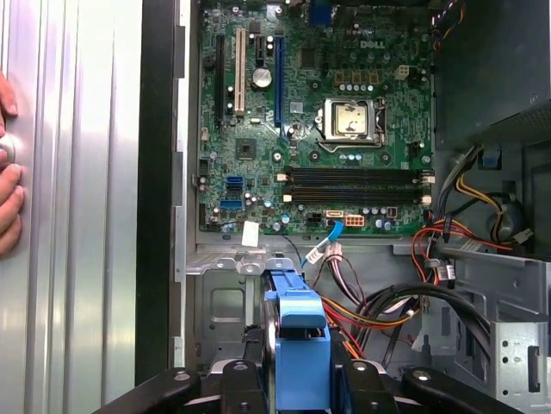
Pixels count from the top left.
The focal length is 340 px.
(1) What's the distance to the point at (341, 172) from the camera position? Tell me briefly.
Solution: Approximately 35.5 centimetres.
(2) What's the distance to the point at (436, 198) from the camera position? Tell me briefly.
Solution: Approximately 36.7 centimetres.
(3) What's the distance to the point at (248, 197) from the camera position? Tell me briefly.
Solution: Approximately 35.3 centimetres.
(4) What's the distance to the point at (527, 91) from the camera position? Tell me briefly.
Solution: Approximately 24.2 centimetres.
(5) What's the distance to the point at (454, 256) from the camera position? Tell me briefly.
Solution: Approximately 31.9 centimetres.
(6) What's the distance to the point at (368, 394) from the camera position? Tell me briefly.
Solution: Approximately 9.5 centimetres.
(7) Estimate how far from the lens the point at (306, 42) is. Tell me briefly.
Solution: I'd say 36.4 centimetres.
